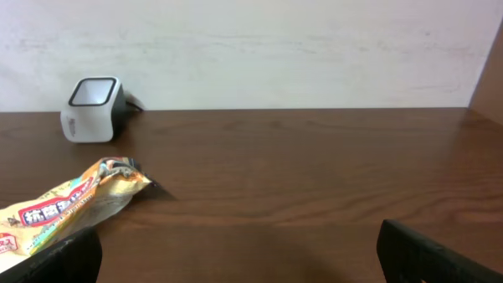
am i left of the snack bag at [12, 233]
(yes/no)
no
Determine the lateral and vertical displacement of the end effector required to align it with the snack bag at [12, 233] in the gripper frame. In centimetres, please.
21.7 cm to the left, 11.2 cm down
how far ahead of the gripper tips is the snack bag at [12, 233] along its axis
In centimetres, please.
approximately 13.2 cm
